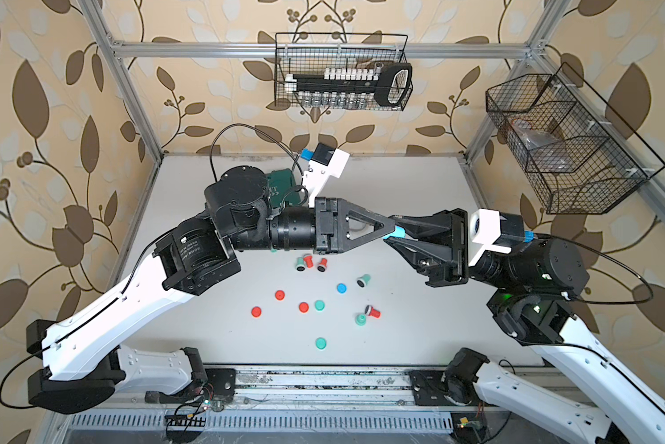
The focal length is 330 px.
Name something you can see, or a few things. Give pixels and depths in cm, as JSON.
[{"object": "black white tool in basket", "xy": [391, 85], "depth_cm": 85.3}, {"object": "plastic bag in basket", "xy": [548, 153], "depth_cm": 71.5}, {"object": "aluminium cage frame", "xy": [528, 51], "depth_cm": 91.9}]
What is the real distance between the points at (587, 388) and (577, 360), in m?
0.052
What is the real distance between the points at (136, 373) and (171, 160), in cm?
86.5
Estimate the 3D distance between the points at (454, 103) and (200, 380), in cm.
107.2
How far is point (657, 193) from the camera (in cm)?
59.3
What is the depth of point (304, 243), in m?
0.407
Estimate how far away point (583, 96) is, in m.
0.778
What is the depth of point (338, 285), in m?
0.911
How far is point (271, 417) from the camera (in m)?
0.723
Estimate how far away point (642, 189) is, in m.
0.617
